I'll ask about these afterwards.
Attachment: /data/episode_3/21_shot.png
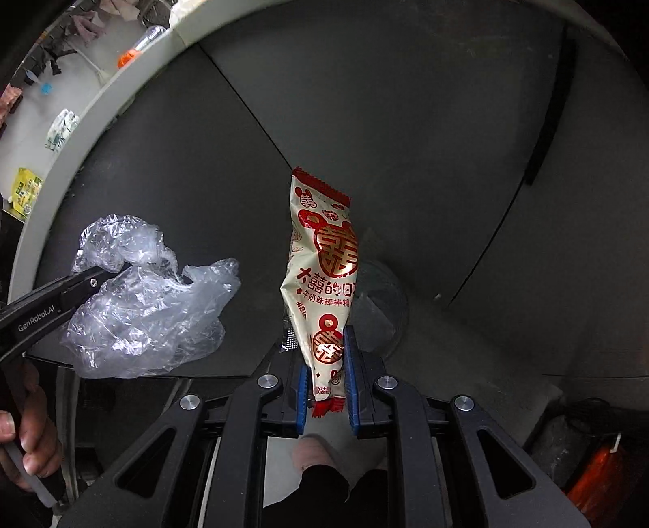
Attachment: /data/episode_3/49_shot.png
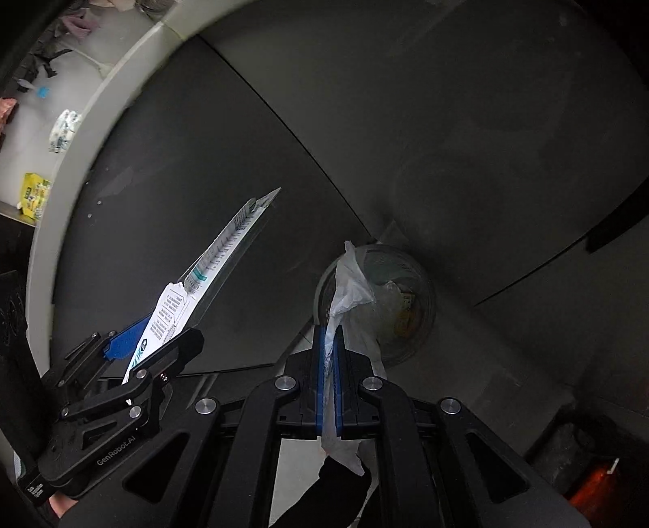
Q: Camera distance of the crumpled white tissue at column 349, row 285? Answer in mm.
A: 129 mm
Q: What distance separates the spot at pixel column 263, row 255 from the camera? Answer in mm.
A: 441 mm
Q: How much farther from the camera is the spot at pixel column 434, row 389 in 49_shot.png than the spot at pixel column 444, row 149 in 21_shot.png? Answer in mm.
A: 500 mm
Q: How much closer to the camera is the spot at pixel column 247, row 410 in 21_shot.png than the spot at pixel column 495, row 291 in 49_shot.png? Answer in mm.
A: 267 mm
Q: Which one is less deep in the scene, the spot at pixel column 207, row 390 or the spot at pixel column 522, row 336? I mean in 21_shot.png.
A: the spot at pixel column 522, row 336
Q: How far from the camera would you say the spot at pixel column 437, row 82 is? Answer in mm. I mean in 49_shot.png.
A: 86 mm
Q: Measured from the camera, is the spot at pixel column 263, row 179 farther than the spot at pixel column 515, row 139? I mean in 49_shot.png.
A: yes
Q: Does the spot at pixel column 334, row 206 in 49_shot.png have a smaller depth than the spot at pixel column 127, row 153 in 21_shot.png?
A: no
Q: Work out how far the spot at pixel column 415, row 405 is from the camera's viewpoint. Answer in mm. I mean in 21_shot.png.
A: 65 mm
